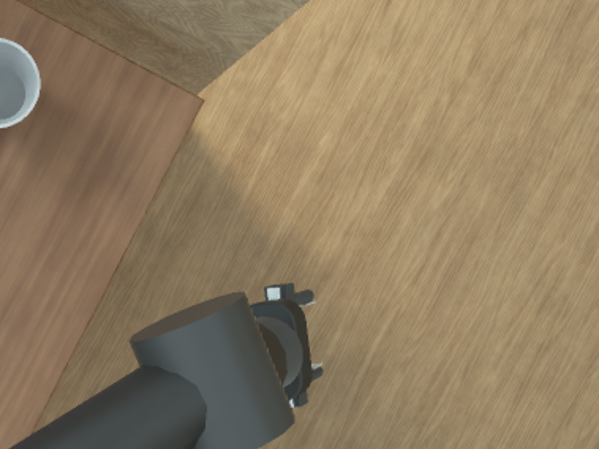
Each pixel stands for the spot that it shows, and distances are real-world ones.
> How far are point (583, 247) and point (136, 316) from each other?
approximately 0.7 metres
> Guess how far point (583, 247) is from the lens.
approximately 1.9 metres
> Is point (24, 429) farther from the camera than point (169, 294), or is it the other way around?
point (169, 294)
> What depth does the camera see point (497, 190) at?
approximately 1.9 metres
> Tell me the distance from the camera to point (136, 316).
approximately 1.7 metres
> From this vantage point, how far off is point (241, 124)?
approximately 1.8 metres
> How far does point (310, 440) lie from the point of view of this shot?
approximately 1.8 metres
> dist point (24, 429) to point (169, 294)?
approximately 0.7 metres
